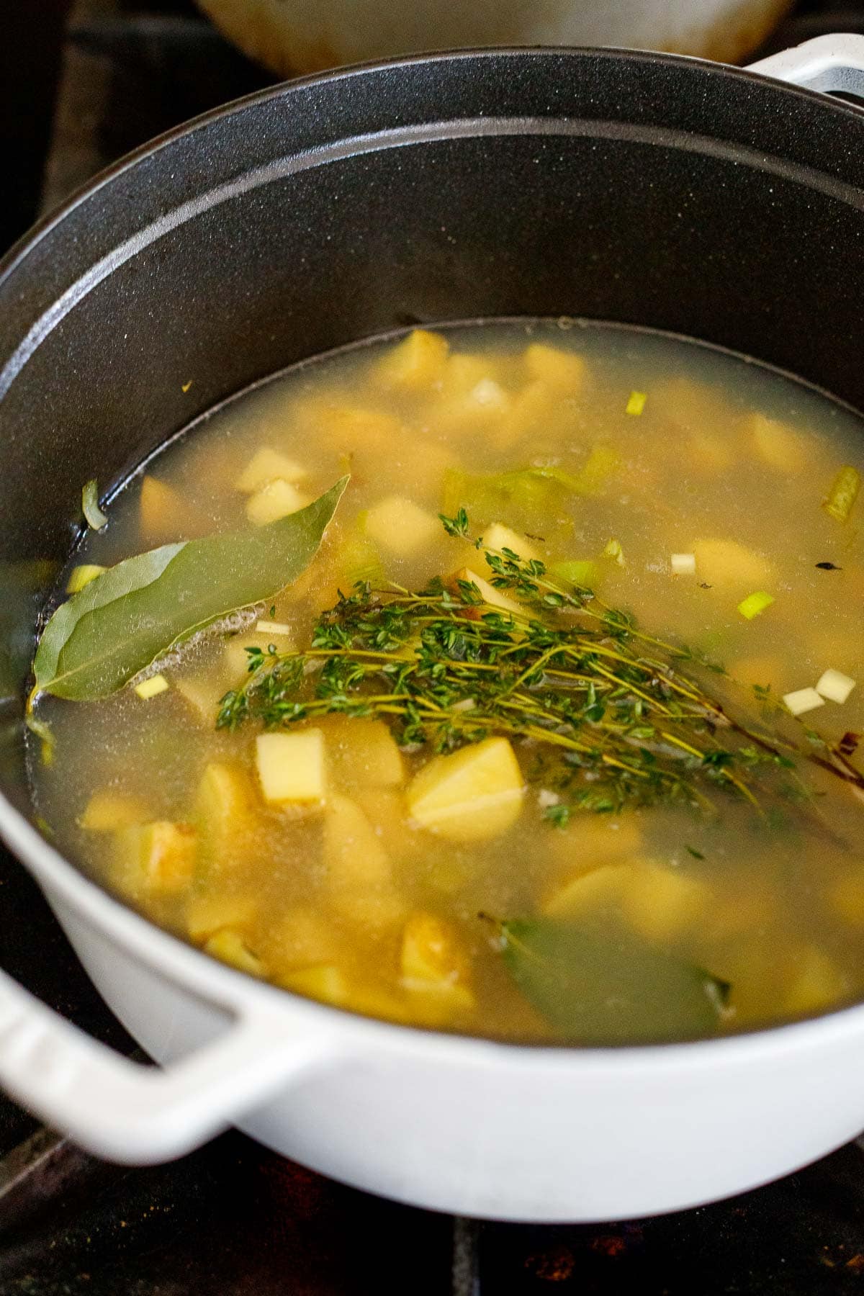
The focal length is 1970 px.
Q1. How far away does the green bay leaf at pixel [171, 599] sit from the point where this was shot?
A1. 45.6cm

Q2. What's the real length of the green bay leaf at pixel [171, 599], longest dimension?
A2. 8.5cm

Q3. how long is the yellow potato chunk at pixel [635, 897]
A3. 3.3cm

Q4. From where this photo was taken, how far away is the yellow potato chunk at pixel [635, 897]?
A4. 41.4cm

